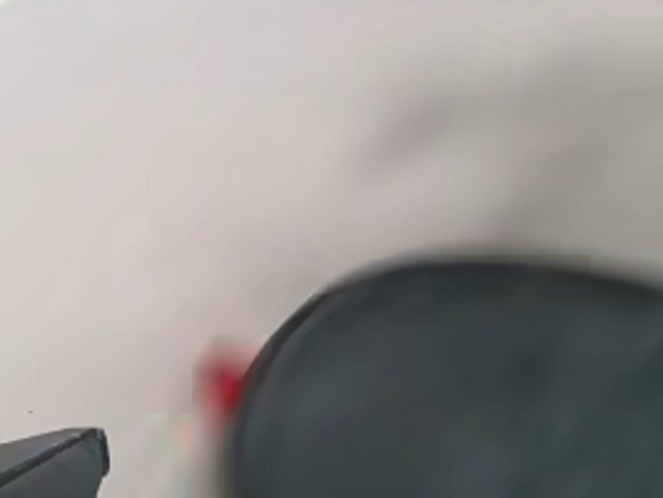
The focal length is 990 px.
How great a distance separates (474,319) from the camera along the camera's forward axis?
34.7 cm

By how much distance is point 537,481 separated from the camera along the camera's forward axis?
0.281 metres

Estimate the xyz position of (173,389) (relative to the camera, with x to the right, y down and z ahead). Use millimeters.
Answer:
(-52, 47, 325)

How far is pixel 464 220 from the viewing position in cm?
41.5

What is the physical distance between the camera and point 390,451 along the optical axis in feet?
0.960

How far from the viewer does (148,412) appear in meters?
0.315

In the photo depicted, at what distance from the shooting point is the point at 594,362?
1.068 feet

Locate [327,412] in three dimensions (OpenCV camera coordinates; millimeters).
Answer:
(-1, 52, 309)

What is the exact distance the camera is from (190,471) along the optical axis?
29.0cm

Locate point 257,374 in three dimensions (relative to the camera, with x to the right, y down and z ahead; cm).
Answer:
(-2.4, 4.2, 32.5)

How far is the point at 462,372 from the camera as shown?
324 millimetres

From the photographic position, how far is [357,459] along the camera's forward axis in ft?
0.953
